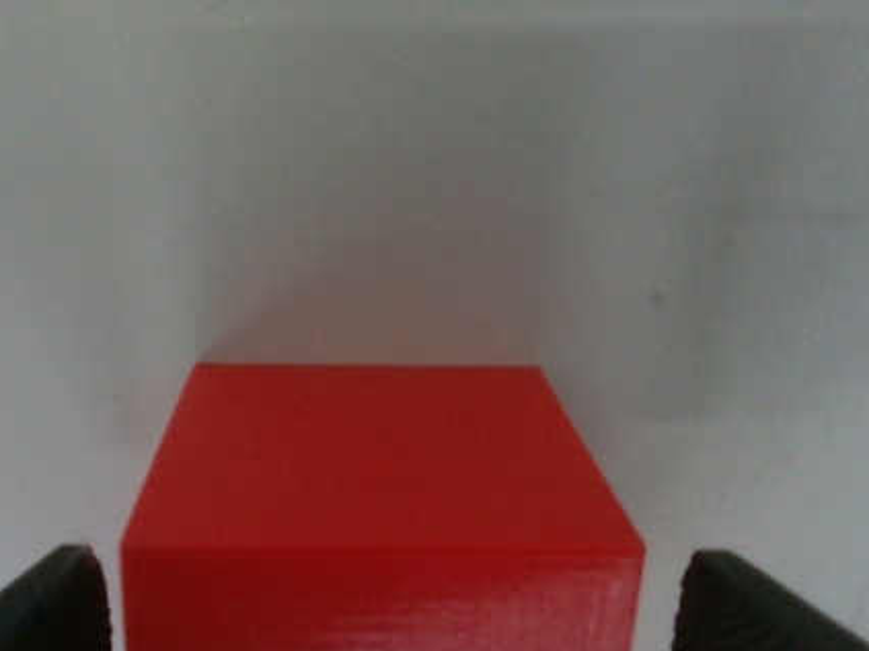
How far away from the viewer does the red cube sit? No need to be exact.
It's 0.10m away.

